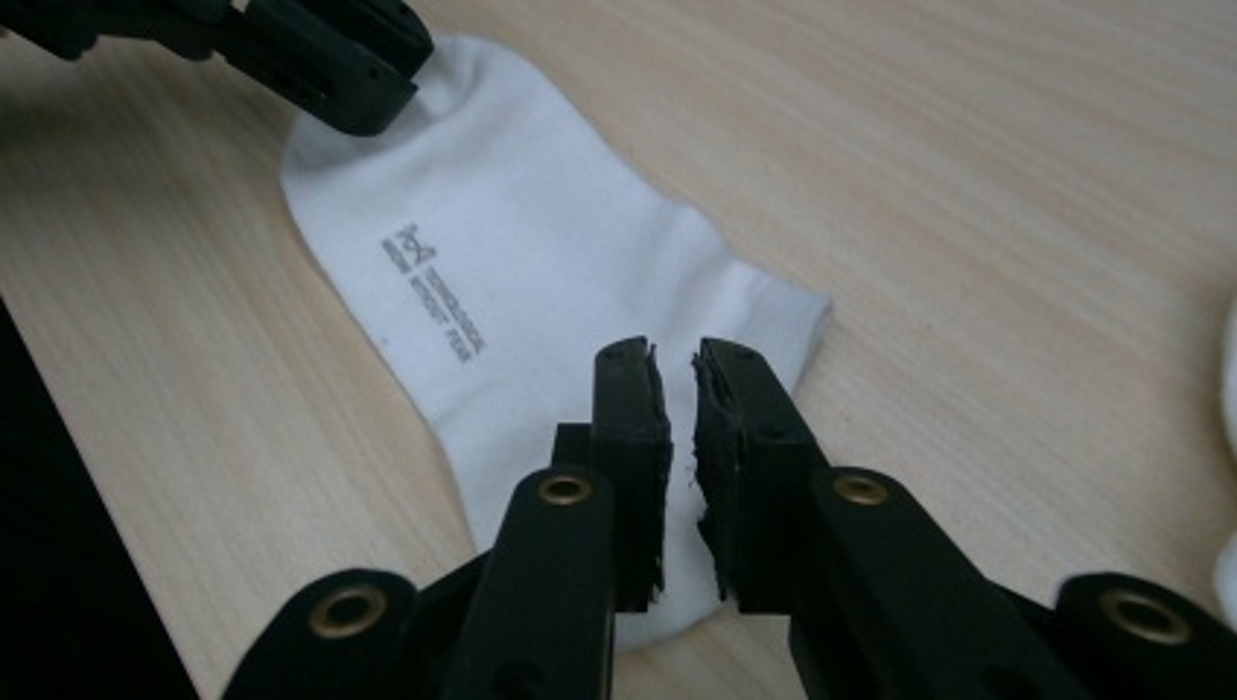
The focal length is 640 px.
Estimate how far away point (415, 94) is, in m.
0.169
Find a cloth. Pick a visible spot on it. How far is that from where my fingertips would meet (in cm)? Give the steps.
Where the fingertips would meet: at (667, 386), depth ≈ 11.2 cm
Cloth: at (509, 255), depth ≈ 16.3 cm
Ahead = object depth - fingertip depth = 16.3 - 11.2 = 5.1 cm
Right of the fingertips ≈ -3.7 cm
Down from the fingertips ≈ -3.1 cm
Distance = sqrt(ahead^2 + right^2 + down^2) = sqrt(5.1^2 + (-3.7)^2 + (-3.1)^2) = 7.0 cm
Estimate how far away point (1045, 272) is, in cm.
15.1
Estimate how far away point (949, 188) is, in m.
0.164
